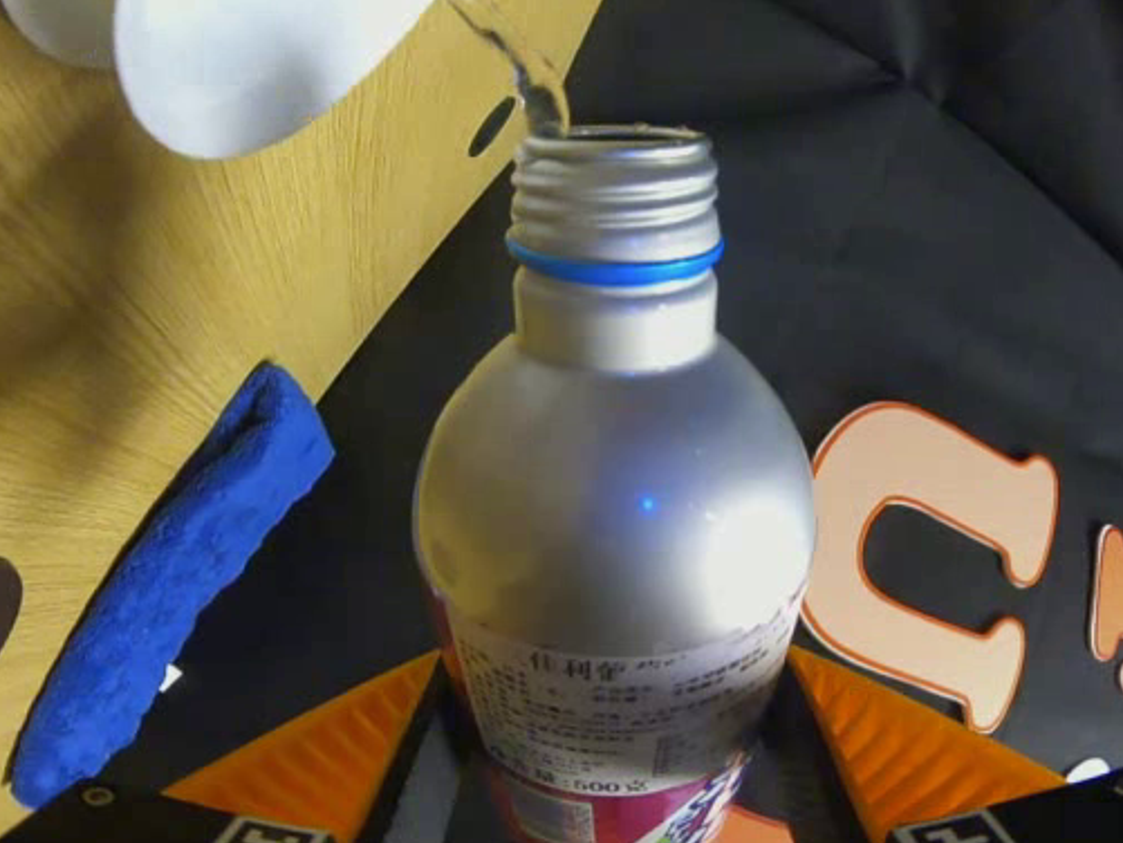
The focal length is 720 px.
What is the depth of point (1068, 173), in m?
0.697
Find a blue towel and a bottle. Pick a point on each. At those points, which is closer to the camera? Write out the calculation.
Blue towel: at (254, 467), depth: about 38.0 cm
Bottle: at (613, 467), depth: about 8.4 cm
Comparison: 8.4 < 38.0
Answer: bottle
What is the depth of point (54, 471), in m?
0.219
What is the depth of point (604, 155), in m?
0.080
